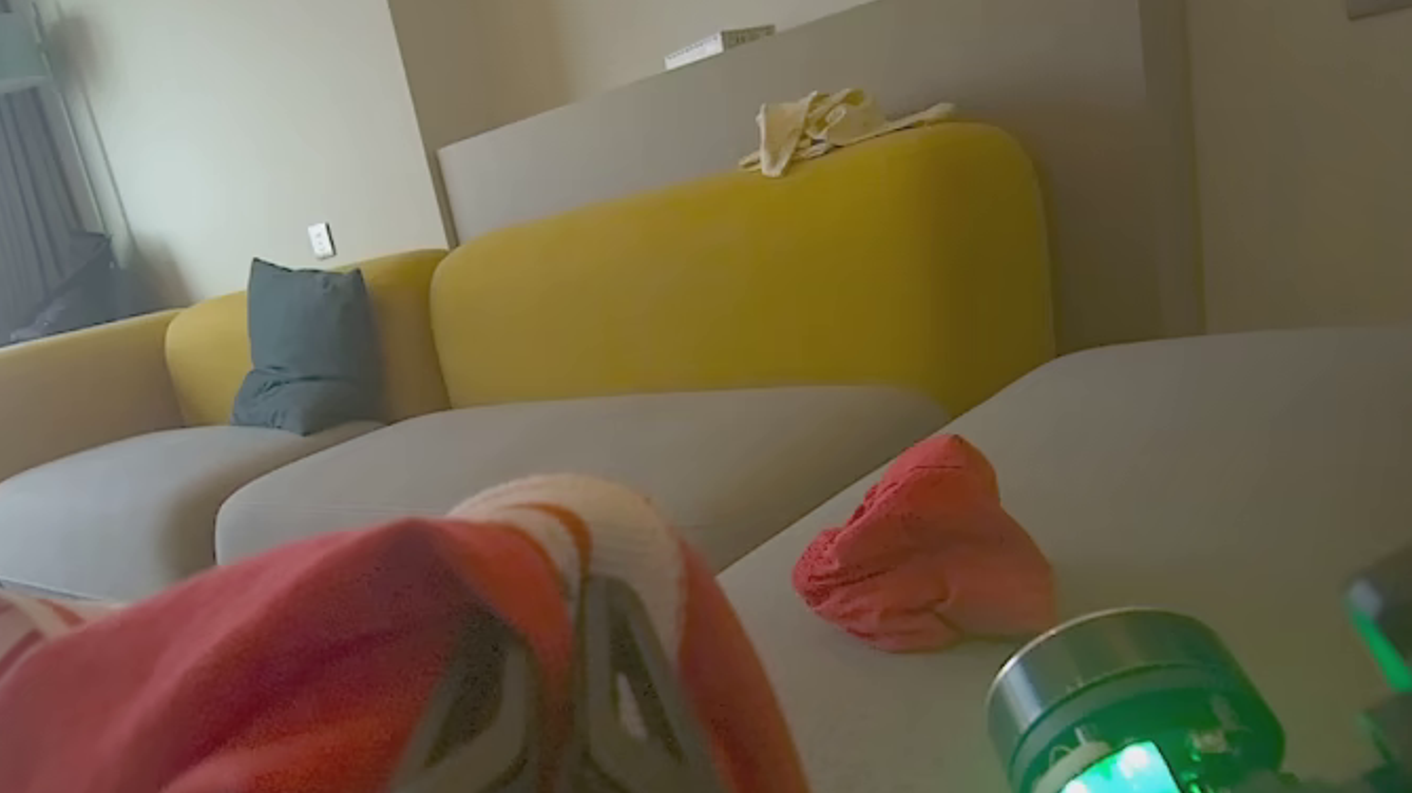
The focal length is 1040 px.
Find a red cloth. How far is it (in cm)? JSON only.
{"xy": [925, 574], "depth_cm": 60.8}
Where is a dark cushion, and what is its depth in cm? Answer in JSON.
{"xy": [315, 384], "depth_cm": 206.7}
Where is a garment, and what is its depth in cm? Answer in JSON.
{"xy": [822, 121], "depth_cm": 148.2}
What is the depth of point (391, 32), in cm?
225.1
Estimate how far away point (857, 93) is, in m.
1.496
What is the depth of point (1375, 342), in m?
1.017
